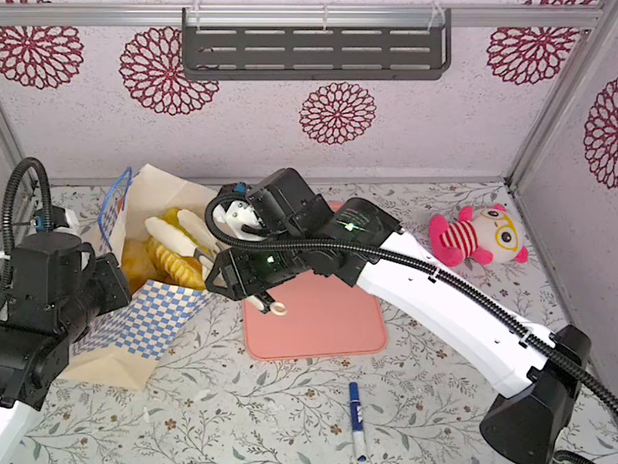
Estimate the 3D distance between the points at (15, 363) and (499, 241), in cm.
92.6
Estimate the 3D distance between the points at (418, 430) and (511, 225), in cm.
46.3
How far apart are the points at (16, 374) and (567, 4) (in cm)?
108.2
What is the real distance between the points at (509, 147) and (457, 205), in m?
0.187
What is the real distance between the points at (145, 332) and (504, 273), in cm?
74.6
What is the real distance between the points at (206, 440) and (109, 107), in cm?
71.2
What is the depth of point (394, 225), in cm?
53.4
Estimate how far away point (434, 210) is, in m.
1.194
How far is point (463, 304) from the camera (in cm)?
48.6
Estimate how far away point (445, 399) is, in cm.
90.3
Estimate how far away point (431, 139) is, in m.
1.206
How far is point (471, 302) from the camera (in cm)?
48.8
